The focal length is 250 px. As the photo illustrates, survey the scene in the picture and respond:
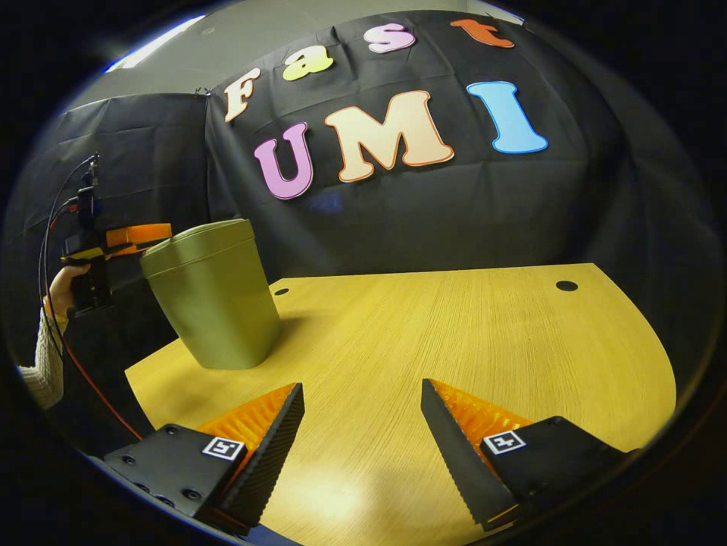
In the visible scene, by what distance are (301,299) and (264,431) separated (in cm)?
58.8

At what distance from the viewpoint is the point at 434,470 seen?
0.154 metres

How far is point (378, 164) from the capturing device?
0.612 meters

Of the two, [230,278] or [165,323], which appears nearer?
[230,278]

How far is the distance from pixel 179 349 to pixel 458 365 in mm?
665

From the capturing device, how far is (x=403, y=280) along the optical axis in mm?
637

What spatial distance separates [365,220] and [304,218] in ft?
0.716

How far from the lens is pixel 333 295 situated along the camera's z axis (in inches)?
25.11

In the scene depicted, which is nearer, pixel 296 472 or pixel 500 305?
pixel 296 472

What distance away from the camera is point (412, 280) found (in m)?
0.615

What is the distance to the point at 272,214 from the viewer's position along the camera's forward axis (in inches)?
32.84

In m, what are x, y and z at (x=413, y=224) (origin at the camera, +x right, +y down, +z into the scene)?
(0.130, -0.145, 0.636)

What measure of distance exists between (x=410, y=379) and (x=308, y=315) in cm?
32.2

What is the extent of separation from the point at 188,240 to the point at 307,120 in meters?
0.610

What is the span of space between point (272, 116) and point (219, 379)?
3.037 ft

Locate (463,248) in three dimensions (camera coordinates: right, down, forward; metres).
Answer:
(0.255, -0.076, 0.600)

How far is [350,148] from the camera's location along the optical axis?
628 mm

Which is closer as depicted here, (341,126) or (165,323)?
(341,126)

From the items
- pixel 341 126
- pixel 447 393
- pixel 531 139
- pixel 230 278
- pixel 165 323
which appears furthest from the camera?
pixel 165 323

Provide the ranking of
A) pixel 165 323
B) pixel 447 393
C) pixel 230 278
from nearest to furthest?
pixel 447 393, pixel 230 278, pixel 165 323

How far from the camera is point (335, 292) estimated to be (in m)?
0.661

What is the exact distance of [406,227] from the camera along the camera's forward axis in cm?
64.8

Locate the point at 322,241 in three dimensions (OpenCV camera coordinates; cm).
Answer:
(-12.7, -11.6, 78.1)
